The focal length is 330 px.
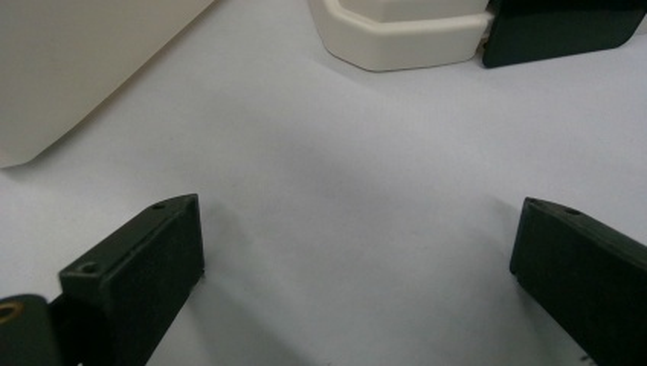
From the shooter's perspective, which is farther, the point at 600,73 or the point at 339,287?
the point at 600,73

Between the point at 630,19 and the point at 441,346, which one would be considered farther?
the point at 630,19

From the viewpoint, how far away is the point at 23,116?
0.326 feet

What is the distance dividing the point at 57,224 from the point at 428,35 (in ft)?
0.469

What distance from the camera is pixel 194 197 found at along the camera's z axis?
8.1 centimetres

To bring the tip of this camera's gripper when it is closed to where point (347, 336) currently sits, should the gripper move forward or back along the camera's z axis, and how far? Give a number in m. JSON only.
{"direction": "back", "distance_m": 0.021}

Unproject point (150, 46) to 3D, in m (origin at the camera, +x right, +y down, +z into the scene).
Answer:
(-0.067, -0.053, 0.127)

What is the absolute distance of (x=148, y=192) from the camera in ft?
0.362

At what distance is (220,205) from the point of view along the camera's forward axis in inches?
4.28

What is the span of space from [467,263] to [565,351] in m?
0.030

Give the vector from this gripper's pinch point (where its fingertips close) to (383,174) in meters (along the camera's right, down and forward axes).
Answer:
(0.012, -0.009, 0.001)

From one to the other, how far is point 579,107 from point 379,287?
106 mm

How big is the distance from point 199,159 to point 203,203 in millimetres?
18

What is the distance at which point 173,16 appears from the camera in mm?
130

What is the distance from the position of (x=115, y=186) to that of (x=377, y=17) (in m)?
0.109

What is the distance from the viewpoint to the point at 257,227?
10.5 centimetres

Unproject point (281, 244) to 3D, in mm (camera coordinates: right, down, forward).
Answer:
(-13, 19, 103)

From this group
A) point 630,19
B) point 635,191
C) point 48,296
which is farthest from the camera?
point 630,19

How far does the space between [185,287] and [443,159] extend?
0.090 metres

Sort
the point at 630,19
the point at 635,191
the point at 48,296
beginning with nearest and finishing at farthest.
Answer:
the point at 48,296 < the point at 635,191 < the point at 630,19

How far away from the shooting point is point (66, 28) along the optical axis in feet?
0.324

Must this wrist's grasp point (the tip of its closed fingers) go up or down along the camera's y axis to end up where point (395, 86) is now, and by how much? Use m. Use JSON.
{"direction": "up", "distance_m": 0.045}

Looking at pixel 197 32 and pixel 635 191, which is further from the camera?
pixel 197 32

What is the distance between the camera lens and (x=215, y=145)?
0.390 ft

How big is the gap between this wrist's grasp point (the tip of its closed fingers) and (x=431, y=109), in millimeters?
49

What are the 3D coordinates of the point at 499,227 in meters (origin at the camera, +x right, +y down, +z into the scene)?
(0.056, 0.014, 0.105)

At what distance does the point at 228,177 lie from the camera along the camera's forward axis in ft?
0.372
